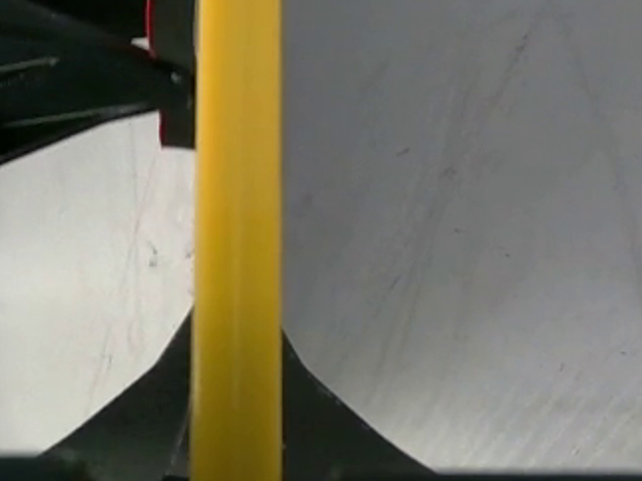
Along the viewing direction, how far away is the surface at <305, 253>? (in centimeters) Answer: Its depth is about 30.4 centimeters.
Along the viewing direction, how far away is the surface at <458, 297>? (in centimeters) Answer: Its depth is about 25.2 centimeters.
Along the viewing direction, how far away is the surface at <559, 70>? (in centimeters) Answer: Its depth is about 23.5 centimeters.
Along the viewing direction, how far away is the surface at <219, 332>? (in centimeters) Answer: Its depth is about 6.2 centimeters.
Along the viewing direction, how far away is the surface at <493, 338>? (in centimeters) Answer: Its depth is about 24.1 centimeters.
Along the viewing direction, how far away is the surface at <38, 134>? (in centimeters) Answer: Its depth is about 22.5 centimeters.
